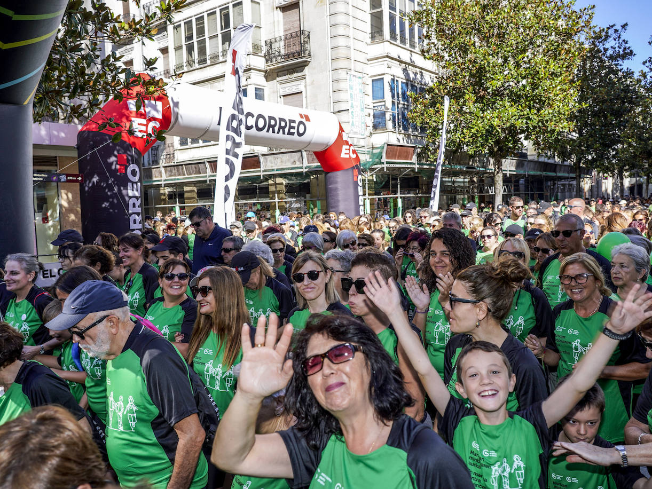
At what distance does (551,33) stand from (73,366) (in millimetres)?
22007

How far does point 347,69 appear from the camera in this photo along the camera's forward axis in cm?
2136

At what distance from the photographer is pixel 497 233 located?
8.03 meters

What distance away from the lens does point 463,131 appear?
2129 centimetres

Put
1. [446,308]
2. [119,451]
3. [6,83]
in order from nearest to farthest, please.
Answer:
[119,451] → [446,308] → [6,83]

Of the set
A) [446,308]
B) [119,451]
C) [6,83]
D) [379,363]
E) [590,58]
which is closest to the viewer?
[379,363]

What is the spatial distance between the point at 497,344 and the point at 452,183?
23583 millimetres

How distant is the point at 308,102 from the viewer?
73.4 ft

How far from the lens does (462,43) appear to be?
68.7ft

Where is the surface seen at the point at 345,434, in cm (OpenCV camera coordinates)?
(8, 74, 201)

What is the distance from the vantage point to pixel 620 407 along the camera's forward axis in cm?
371

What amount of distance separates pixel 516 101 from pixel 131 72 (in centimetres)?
1747

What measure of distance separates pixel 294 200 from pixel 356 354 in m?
20.6

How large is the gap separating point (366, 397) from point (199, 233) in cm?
571

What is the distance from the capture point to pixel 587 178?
135 ft

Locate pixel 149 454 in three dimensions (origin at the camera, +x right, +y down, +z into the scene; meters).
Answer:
(-0.94, 1.12, 2.76)

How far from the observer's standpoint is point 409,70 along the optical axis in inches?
927

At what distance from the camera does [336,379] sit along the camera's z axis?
1968 millimetres

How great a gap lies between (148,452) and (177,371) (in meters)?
0.48

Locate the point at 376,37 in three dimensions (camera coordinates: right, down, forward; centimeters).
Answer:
(217, -887, 2225)

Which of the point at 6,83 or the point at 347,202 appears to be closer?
the point at 6,83

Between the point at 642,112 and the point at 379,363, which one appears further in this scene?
the point at 642,112

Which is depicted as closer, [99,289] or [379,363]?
[379,363]
